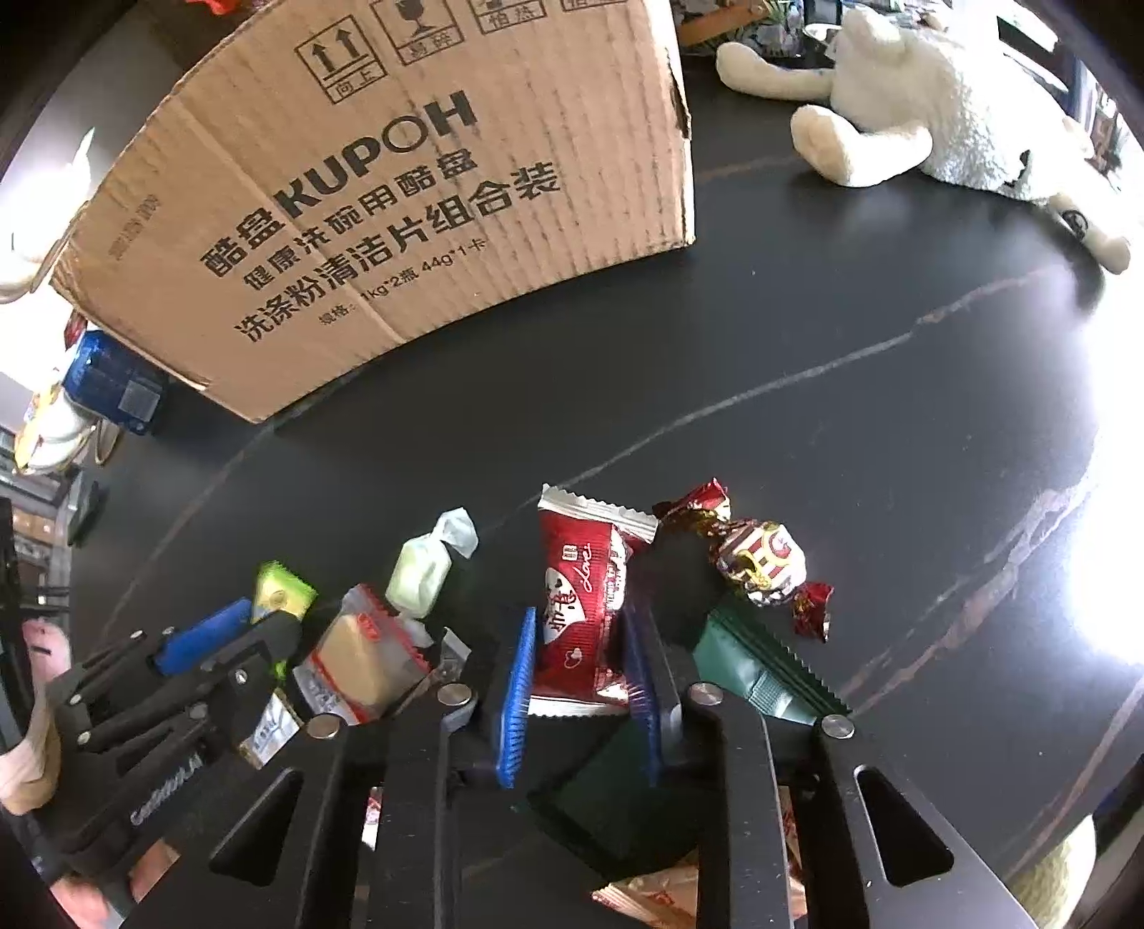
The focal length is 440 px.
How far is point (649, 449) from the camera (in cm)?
13.9
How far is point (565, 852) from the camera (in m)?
0.107
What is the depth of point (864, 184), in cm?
14.8
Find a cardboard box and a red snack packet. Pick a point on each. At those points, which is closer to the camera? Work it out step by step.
Cardboard box: pixel (359, 176), depth ≈ 9.2 cm
Red snack packet: pixel (585, 549), depth ≈ 11.8 cm
Comparison: 9.2 < 11.8
Closer to the camera: cardboard box
